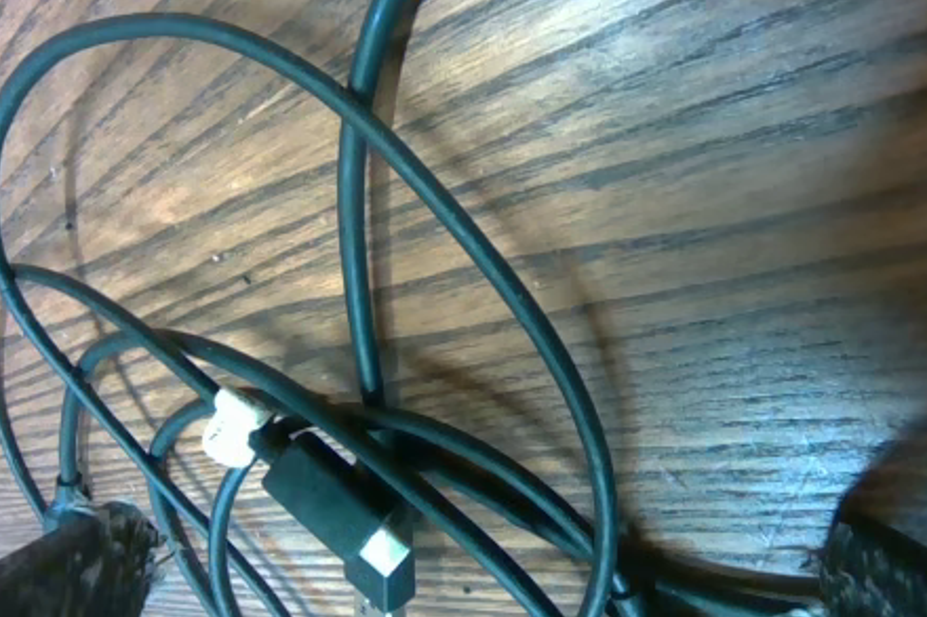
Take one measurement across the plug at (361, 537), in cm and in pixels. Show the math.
Physical size ≈ 3.8 cm
Opposite edges: (293, 436), (407, 604)
Size in the image = √((407 - 293)² + (604 - 436)²) = 203 px
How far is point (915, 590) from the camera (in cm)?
7.4
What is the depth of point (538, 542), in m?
0.123
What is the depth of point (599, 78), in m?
0.085
